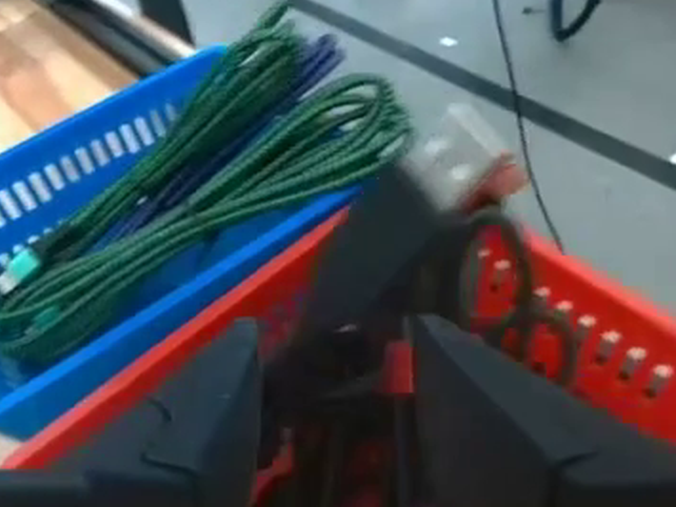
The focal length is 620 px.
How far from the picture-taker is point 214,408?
0.227ft

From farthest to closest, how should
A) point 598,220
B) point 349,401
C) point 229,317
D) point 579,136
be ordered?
point 579,136 > point 598,220 > point 229,317 > point 349,401

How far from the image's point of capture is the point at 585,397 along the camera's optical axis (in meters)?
0.18

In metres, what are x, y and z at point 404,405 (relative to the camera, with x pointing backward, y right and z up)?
(-0.156, 0.016, -0.037)

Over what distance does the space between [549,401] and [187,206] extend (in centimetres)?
15.5

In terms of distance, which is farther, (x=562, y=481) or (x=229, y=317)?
(x=229, y=317)

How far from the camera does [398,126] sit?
0.20m

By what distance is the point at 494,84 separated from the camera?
1710mm

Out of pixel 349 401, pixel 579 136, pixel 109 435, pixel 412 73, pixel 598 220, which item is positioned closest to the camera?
pixel 109 435

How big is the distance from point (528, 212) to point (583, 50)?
64.6cm

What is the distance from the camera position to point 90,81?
365mm

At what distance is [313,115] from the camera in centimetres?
20.4

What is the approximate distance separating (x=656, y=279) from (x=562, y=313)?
1224mm

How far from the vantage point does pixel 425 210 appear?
0.17m

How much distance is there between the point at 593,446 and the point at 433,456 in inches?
1.35

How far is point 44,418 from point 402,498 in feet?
0.34

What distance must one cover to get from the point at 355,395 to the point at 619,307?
2.86 inches

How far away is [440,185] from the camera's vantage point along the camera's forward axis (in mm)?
178

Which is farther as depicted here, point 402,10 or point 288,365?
point 402,10

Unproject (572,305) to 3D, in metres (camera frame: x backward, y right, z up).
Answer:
(-0.177, 0.064, -0.014)

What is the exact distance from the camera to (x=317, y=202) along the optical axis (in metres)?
0.20

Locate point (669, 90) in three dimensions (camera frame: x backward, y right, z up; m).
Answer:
(-1.619, 0.831, 0.412)

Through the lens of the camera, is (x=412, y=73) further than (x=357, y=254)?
Yes
